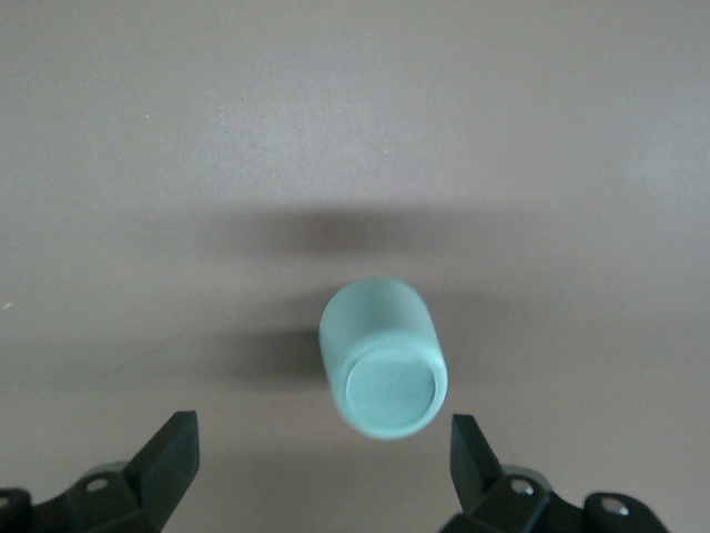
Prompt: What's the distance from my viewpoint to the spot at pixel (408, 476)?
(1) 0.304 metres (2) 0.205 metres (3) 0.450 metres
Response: 1

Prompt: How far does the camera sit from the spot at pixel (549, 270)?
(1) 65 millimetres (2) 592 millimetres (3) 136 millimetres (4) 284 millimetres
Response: 4

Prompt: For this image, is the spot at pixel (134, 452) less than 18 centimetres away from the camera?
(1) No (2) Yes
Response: 1

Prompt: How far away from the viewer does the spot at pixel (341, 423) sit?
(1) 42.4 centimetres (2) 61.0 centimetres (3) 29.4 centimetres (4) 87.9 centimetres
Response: 3

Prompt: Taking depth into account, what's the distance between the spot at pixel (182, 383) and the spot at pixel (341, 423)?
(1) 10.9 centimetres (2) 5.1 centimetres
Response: 1

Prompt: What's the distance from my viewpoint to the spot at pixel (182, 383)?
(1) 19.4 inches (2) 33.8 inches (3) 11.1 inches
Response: 3

